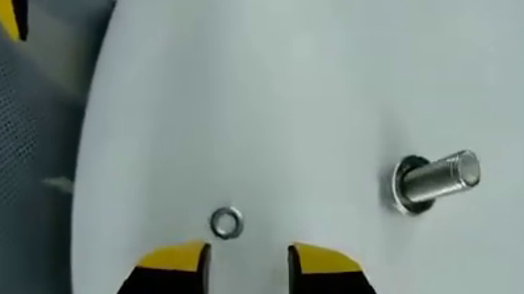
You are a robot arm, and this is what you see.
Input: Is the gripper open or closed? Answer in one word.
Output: Open
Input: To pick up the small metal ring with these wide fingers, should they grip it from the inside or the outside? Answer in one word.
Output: Outside
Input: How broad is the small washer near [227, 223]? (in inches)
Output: Looks like 0.8 in.
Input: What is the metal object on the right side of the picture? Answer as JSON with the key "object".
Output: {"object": "bolt"}
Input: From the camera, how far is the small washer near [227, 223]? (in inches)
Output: Its depth is about 6.0 in.
